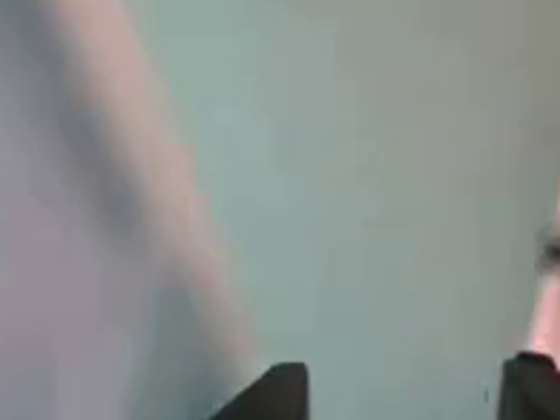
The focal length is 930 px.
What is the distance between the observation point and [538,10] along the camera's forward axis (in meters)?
0.12

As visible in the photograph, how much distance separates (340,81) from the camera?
0.15 m

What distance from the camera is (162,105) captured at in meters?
0.18

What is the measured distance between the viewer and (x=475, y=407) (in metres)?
0.17

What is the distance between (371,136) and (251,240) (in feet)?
0.13

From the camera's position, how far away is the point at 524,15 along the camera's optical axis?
0.13 m

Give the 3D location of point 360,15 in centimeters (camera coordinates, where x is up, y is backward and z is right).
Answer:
(3.0, -14.5, 1.3)

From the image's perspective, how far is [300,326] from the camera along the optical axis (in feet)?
0.61

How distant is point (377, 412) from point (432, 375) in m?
0.02

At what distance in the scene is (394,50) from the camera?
144mm

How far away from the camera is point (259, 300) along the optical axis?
0.19m

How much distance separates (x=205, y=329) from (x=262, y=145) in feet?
0.15

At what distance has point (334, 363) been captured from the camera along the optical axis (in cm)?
18.3

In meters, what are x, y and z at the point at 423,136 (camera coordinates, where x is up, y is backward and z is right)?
(0.012, -0.147, 0.023)

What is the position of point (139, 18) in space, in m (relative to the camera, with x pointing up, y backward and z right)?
(0.036, -0.180, -0.027)

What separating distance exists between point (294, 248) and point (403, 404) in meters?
0.04
